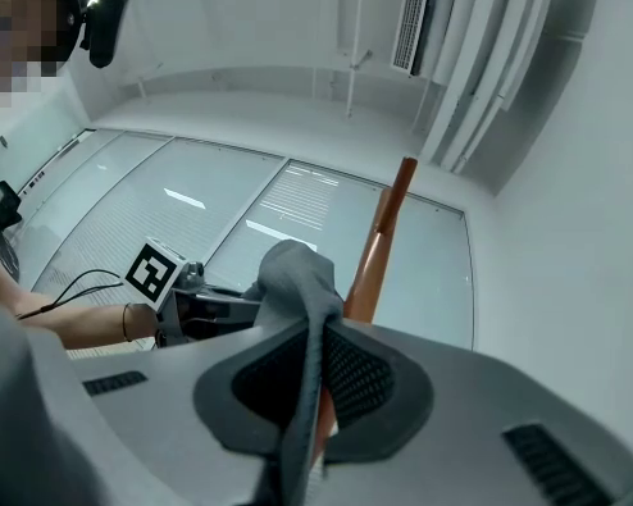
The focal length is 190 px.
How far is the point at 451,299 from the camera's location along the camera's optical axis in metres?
0.69

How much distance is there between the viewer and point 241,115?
1.31 m

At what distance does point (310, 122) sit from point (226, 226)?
3.413ft

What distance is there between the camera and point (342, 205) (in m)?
0.89

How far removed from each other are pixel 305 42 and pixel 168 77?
2.08 metres

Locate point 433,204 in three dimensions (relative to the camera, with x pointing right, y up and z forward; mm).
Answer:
(629, 245, 917)

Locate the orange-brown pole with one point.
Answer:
(374, 244)

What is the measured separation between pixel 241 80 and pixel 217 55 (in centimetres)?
38.7

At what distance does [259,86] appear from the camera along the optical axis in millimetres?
1526

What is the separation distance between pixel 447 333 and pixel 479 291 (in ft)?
0.80

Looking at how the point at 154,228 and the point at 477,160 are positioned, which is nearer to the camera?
the point at 154,228

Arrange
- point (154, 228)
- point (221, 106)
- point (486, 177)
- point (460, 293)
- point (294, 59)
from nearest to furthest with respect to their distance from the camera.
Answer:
point (460, 293) < point (154, 228) < point (486, 177) < point (294, 59) < point (221, 106)

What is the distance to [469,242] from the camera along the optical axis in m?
0.80

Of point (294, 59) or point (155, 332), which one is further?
point (294, 59)

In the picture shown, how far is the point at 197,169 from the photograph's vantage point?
994 mm

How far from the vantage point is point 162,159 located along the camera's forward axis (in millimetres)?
1051

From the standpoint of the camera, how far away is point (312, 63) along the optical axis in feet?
3.84

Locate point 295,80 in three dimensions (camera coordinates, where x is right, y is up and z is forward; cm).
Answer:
(-20.7, 160.5, 137.9)
